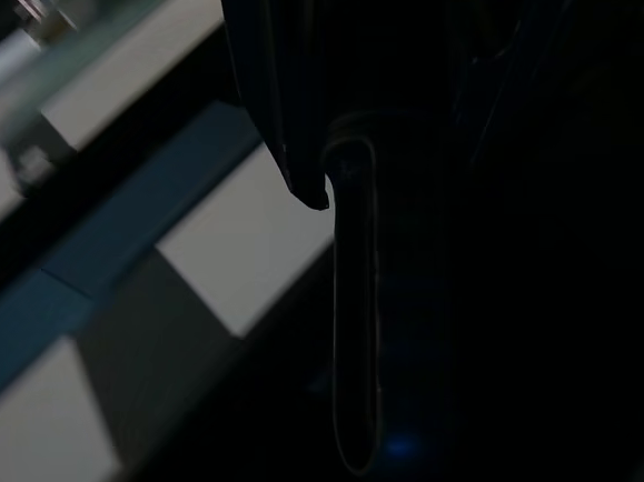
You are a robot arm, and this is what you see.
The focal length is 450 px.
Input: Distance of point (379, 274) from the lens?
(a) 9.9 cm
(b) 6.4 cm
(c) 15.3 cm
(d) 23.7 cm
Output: b
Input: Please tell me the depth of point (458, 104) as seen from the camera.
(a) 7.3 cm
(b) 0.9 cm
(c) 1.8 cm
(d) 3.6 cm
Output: a
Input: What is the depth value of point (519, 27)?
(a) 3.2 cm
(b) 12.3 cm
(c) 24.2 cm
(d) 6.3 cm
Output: d
